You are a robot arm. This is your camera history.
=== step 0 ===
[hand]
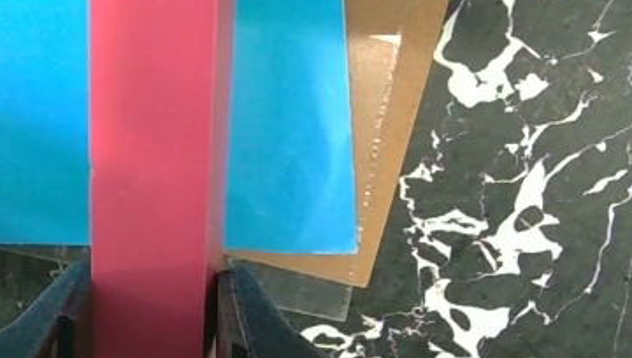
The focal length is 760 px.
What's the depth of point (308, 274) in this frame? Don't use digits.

two hundred fifty millimetres

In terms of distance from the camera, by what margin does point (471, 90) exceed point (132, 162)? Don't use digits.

ninety-eight millimetres

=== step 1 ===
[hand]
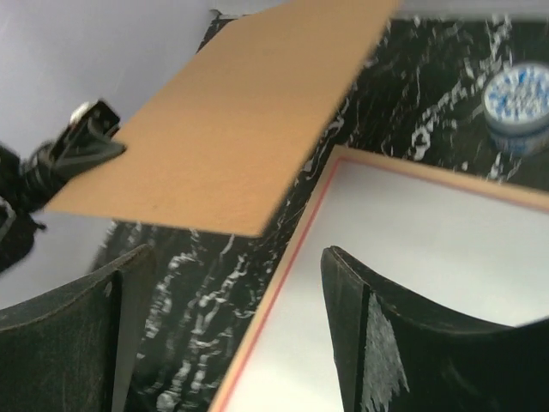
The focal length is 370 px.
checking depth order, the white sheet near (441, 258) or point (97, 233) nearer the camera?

the white sheet near (441, 258)

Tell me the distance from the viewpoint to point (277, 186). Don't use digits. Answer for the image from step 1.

two hundred thirty millimetres

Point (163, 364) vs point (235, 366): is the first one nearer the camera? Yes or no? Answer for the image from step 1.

no

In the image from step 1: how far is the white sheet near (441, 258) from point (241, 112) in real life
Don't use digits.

two hundred seventy-one millimetres

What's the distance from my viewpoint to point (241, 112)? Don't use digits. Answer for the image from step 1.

three hundred twenty-five millimetres

